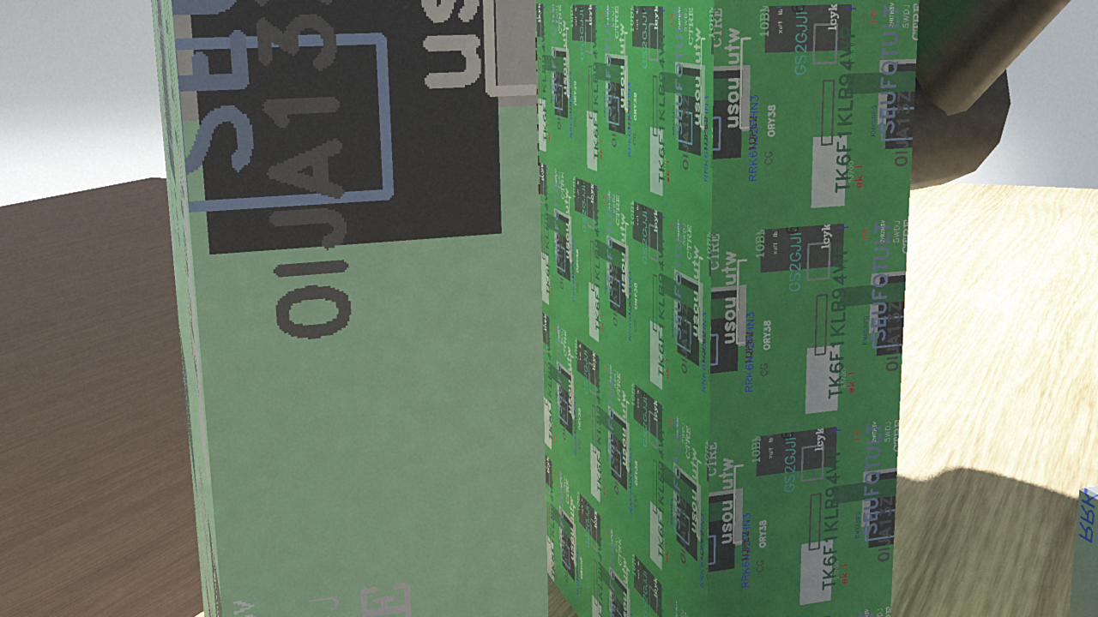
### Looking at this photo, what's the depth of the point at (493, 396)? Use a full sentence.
Judging by eye, the point at (493, 396) is 211 millimetres from the camera.

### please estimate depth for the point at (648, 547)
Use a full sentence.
The point at (648, 547) sits 378 millimetres from the camera.

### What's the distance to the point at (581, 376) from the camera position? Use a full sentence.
Looking through the camera, the point at (581, 376) is about 425 millimetres away.

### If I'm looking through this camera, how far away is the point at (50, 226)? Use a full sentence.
The point at (50, 226) lies at roughly 5134 millimetres from the camera.

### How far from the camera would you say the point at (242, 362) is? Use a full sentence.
Along the camera's viewing axis, the point at (242, 362) is 198 millimetres out.

